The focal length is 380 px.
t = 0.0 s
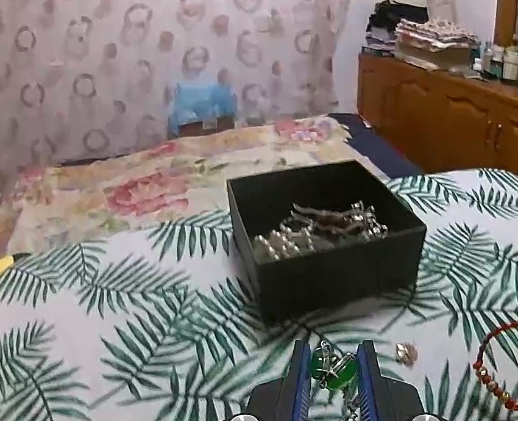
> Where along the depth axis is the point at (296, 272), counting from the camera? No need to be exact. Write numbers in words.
Ten inches.
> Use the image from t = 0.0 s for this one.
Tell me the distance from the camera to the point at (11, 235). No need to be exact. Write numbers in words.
Thirty-six inches.
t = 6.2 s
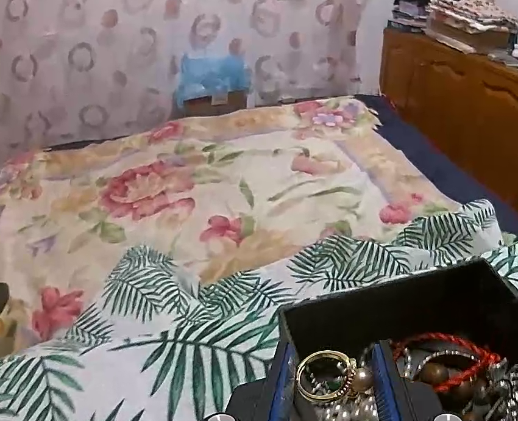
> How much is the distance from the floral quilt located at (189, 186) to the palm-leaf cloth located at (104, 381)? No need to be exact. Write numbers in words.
Thirty inches.
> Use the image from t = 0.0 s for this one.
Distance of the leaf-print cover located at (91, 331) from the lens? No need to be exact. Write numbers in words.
Eleven inches.
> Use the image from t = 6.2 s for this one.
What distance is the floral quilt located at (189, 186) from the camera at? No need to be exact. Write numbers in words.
Thirty-eight inches.
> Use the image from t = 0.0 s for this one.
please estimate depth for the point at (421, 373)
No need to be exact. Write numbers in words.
Eight inches.
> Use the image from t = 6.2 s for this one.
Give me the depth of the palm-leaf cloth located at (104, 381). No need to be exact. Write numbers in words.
Eight inches.
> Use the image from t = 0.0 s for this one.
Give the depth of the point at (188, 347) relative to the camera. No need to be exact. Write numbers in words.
Ten inches.
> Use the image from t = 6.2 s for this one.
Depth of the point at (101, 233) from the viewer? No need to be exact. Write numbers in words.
Thirty-two inches.
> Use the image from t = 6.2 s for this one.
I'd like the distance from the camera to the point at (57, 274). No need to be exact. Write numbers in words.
Twenty-eight inches.
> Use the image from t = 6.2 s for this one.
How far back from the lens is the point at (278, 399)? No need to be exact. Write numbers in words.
Four inches.
